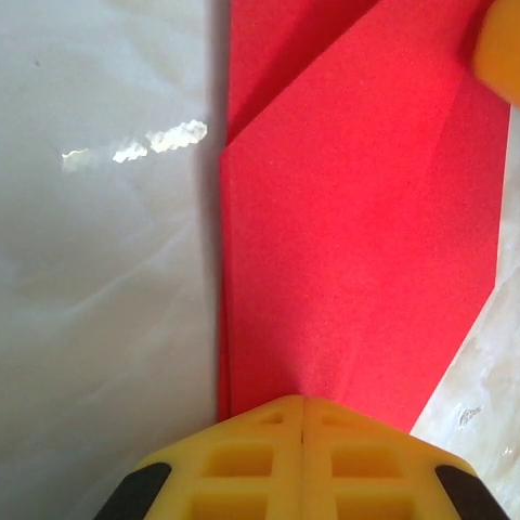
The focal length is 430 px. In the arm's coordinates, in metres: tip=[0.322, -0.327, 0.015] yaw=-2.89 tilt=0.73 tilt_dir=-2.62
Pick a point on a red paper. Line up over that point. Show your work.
Red paper: at (363, 161)
Going straight down, the gripper lands at: (296, 414)
Gap right in the image ≈ 0.017 m
Gap up in the image ≈ 0.054 m
Image right, in the arm's axes = (cos(yaw), sin(yaw)) = (cos(-2.89), sin(-2.89)) = (-0.969, -0.249)
Image up, in the arm's axes = (-sin(yaw), cos(yaw)) = (0.249, -0.969)
Move = gap right × image right + gap up × image up = 0.017 × (-0.969, -0.249) + 0.054 × (0.249, -0.969) = (-0.003, -0.057) m
Target = tip + move = (0.322, -0.327) + (-0.003, -0.057) = (0.319, -0.384) m
Length of the move = √((-0.003)² + (-0.057)²) = 0.057 m
Already lined up (within 0.02 m)? 0.057 ≥ 0.02, so no
